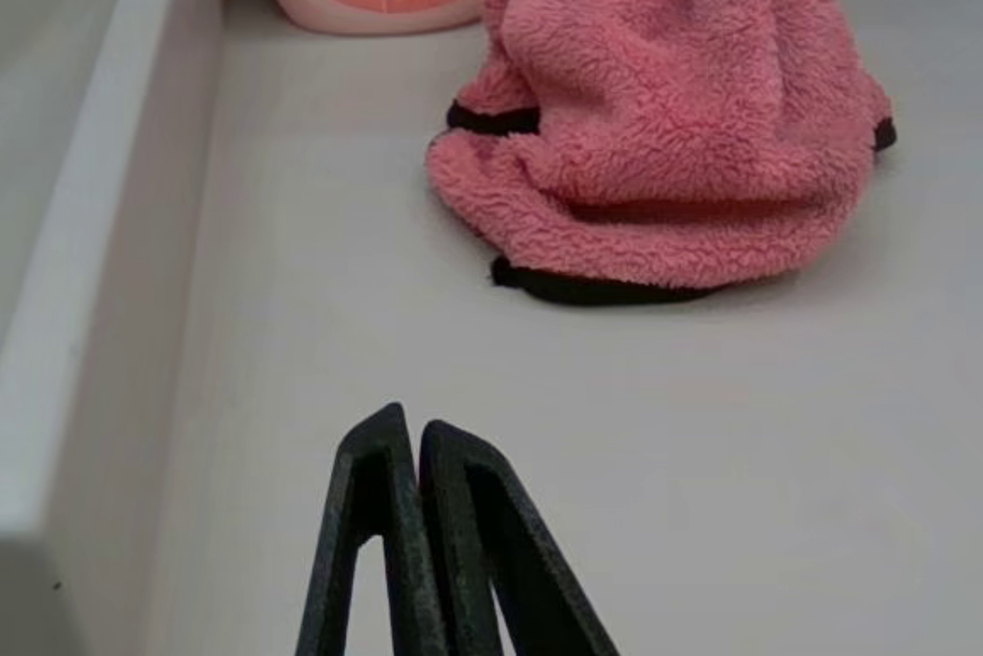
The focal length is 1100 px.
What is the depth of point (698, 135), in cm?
27.8
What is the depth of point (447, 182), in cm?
31.5
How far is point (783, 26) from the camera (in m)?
0.302
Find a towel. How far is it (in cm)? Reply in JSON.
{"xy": [664, 101], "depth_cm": 28.1}
